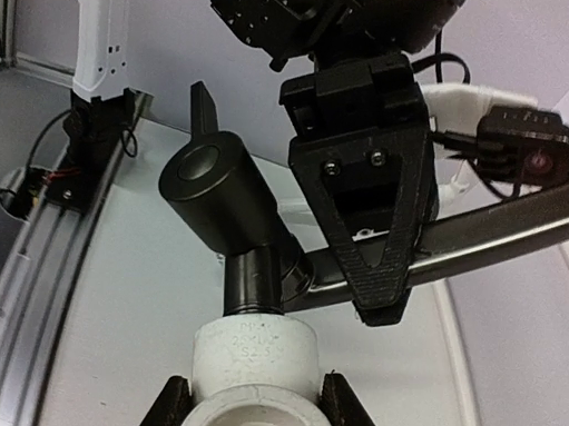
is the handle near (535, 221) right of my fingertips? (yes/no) Yes
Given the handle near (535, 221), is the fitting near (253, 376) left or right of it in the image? left
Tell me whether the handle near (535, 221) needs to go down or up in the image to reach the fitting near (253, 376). down
